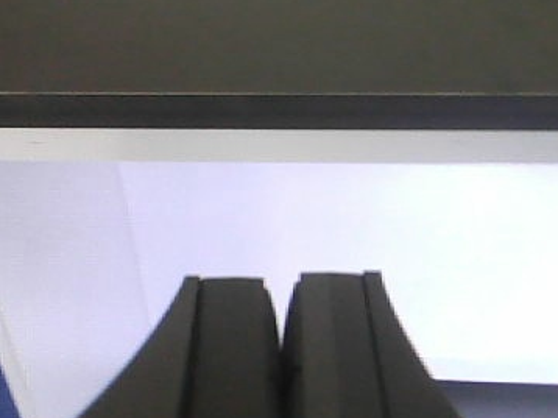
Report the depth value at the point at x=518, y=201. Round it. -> Its depth is about 0.95 meters.
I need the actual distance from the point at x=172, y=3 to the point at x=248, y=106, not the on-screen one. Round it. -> Approximately 0.12 meters.
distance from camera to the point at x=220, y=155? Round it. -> Looks like 0.44 meters.
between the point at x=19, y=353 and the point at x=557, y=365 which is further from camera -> The point at x=557, y=365.
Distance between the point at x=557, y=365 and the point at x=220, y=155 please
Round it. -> It comes to 0.86 meters.
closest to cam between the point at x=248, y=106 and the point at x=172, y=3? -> That would be the point at x=248, y=106.
